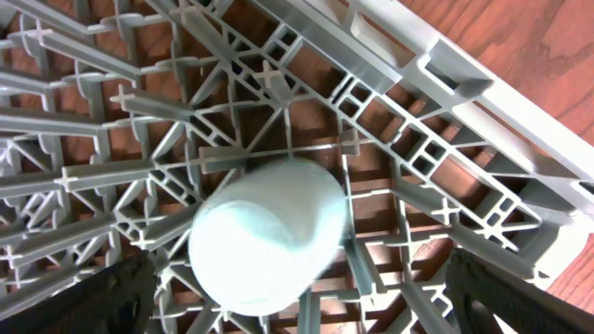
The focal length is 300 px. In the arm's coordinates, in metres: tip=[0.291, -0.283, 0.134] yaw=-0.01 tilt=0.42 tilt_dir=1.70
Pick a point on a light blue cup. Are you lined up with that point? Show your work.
Light blue cup: at (269, 236)
Spot straight below the gripper: (298, 250)
Error right in the image ~ -0.011 m
Error up in the image ~ 0.007 m
Image right, in the arm's axes = (cos(yaw), sin(yaw)) = (cos(-0.01), sin(-0.01)) = (1.000, -0.010)
Image up, in the arm's axes = (-sin(yaw), cos(yaw)) = (0.010, 1.000)
Move = error right * image right + error up * image up = -0.011 * (1.000, -0.010) + 0.007 * (0.010, 1.000) = (-0.011, 0.007) m
New position = tip + move = (0.291, -0.283) + (-0.011, 0.007) = (0.280, -0.276) m
Distance to move = sqrt((-0.011)**2 + 0.007**2) = 0.013 m
Lined up (within 0.02 m)? 0.013 < 0.02, so yes
